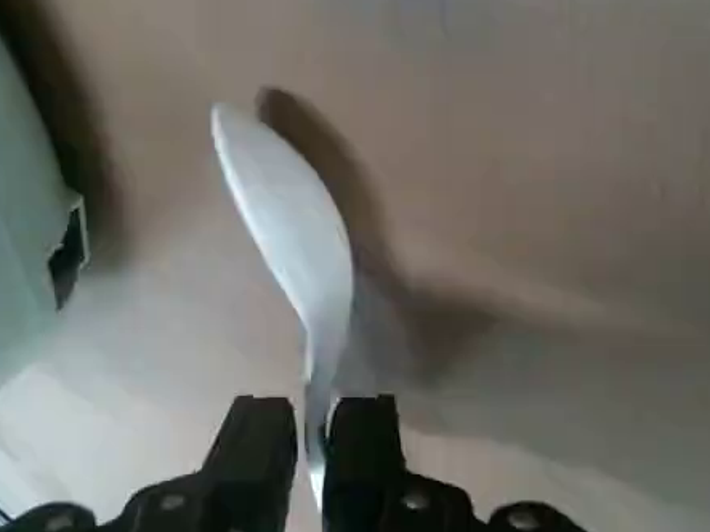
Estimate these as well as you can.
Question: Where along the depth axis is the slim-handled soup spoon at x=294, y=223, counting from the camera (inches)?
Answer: About 5.4 inches.

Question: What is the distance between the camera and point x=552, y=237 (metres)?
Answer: 0.114 metres, roughly.

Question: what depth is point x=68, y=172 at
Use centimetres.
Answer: 20.4 centimetres from the camera.

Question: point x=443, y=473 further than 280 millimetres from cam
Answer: no

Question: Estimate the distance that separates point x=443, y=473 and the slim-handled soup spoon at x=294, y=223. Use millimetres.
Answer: I'd say 95 millimetres.

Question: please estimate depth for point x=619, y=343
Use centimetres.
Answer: 12.0 centimetres.

